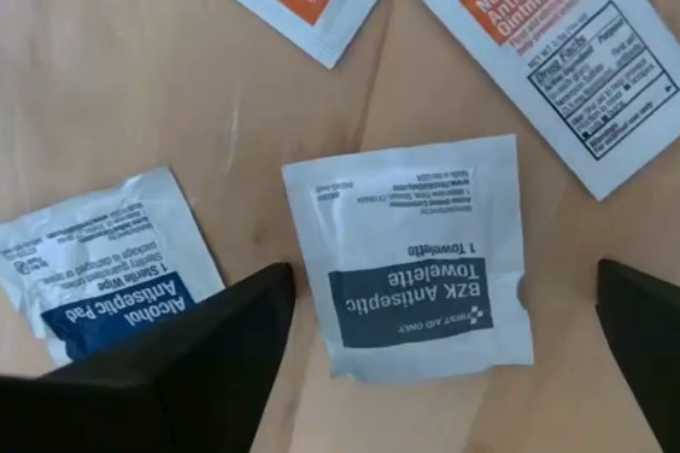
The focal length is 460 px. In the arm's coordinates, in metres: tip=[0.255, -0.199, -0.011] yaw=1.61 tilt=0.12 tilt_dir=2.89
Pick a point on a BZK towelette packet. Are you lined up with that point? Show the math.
BZK towelette packet: pixel (410, 259)
Spot straight below the gripper: (449, 286)
Error right in the picture: about -0.010 m
Error up in the picture: about 0.008 m
Picture right, in the arm's axes = (cos(yaw), sin(yaw)) = (cos(1.61), sin(1.61)) = (-0.039, 0.999)
Picture up, in the arm's axes = (-sin(yaw), cos(yaw)) = (-0.999, -0.039)
Move = error right * picture right + error up * picture up = -0.010 * (-0.039, 0.999) + 0.008 * (-0.999, -0.039) = (-0.008, -0.010) m
Goal = tip + move = (0.255, -0.199) + (-0.008, -0.010) = (0.247, -0.209) m
Length of the move = sqrt((-0.008)^2 + (-0.010)^2) = 0.013 m
Lined up (within 0.02 m)? 0.013 < 0.02, so yes
